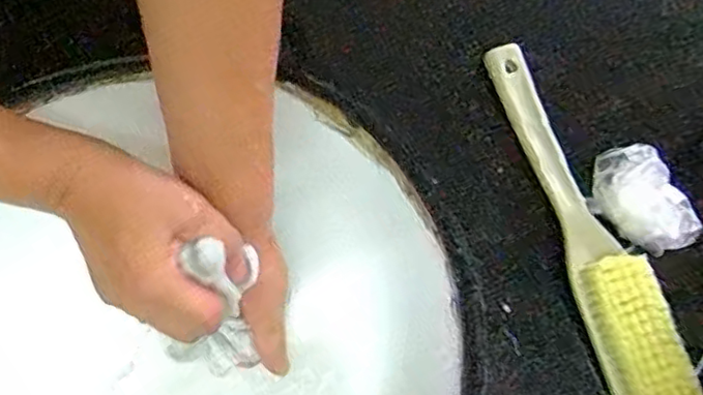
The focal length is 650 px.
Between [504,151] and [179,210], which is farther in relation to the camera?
[504,151]

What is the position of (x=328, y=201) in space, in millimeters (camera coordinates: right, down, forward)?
(-19, 2, 502)

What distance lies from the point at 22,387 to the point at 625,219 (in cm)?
71.4

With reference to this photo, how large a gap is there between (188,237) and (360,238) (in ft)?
0.569

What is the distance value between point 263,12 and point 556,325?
9.40 inches

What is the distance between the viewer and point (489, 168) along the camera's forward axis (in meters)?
0.411

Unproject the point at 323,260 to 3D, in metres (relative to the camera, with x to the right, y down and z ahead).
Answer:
(-0.024, 0.048, 0.508)

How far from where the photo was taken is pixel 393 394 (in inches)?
19.25

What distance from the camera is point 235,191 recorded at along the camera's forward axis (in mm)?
376

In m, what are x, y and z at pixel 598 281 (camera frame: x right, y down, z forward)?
(0.129, 0.044, 0.366)

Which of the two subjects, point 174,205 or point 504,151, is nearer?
point 174,205

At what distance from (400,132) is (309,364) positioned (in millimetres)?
201

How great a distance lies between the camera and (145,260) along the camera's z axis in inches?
13.38

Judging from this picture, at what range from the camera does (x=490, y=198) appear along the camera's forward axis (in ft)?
1.336

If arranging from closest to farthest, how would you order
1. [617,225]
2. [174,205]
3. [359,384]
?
1. [174,205]
2. [617,225]
3. [359,384]

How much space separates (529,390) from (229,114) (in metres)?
0.228

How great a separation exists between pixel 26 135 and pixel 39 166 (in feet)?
0.060

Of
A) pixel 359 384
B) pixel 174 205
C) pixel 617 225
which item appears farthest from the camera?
pixel 359 384

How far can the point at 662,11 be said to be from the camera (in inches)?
17.90

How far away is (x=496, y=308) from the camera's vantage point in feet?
1.281

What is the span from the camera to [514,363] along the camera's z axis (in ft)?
1.259

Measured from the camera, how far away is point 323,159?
49.5cm
